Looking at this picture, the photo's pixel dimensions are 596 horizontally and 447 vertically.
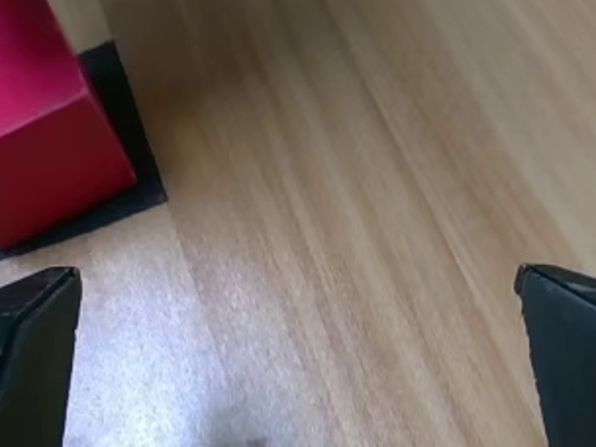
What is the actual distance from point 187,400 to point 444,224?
7.1 cm

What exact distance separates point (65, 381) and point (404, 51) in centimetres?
13.1

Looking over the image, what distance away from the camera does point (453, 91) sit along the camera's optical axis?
0.654 ft

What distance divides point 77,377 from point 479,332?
9.0cm

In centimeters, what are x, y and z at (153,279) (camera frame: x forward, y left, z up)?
(18.1, 3.4, -1.3)

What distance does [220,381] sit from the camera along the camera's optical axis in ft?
0.56

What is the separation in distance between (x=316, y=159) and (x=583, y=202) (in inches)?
2.44

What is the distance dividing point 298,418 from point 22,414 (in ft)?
0.27

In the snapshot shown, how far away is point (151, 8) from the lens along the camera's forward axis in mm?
219

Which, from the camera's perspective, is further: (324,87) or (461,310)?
(324,87)

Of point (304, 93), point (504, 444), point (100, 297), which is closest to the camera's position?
point (504, 444)

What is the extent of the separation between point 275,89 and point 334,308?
2.46 inches

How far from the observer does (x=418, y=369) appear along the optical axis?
0.550 ft

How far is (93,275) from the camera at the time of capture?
0.18 m

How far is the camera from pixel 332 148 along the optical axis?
0.19 metres

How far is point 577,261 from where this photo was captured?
0.579ft

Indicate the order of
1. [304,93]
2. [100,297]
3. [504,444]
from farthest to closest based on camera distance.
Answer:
1. [304,93]
2. [100,297]
3. [504,444]

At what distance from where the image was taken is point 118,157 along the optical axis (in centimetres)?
18.0

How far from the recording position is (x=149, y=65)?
8.26 inches

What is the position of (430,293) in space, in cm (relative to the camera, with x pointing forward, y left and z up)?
(17.5, -2.9, -1.6)

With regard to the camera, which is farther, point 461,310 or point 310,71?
point 310,71

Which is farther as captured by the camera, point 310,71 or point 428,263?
point 310,71

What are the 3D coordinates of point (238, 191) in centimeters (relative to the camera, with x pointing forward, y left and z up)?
(19.1, 1.5, 0.8)
